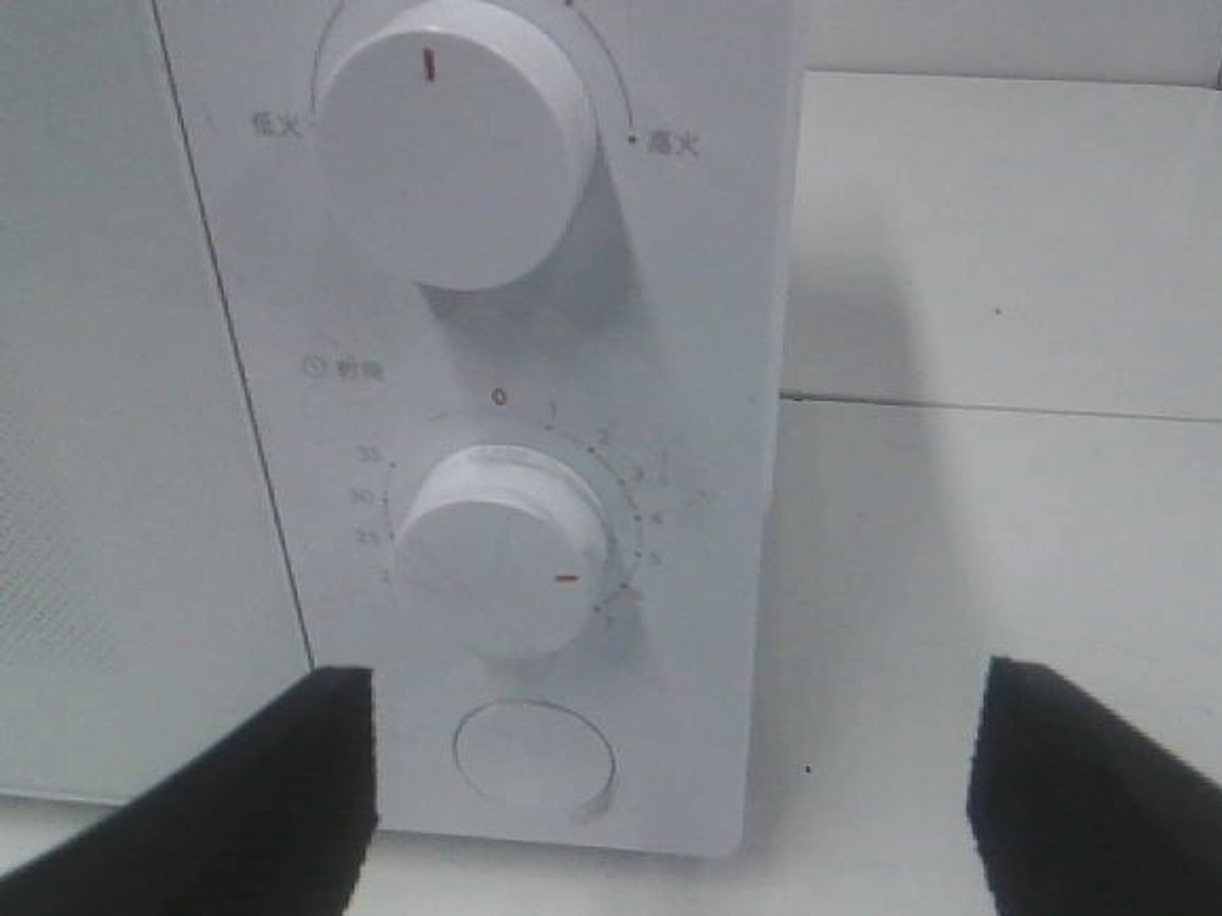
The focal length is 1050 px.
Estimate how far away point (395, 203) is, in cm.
15.1
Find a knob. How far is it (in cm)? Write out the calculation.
Position in the image: (456, 121)
Endpoints: (336, 207), (582, 84)
Size in the image = √((582 − 336)² + (207 − 84)²) = 275 px
Physical size ≈ 3.9 cm
Distance from the camera = focal length × physical size ÷ size in the image = 1050 × 3.9 ÷ 275 = 14.9 cm
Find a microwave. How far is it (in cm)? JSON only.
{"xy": [391, 294], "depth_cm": 17.7}
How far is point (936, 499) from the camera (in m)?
0.41
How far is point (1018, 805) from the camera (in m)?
0.11
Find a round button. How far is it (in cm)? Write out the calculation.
Position in the image: (528, 754)
Endpoints: (454, 740), (612, 770)
Size in the image = √((612 − 454)² + (770 − 740)²) = 161 px
Physical size ≈ 3.6 cm
Distance from the camera = focal length × physical size ÷ size in the image = 1050 × 3.6 ÷ 161 = 23.5 cm
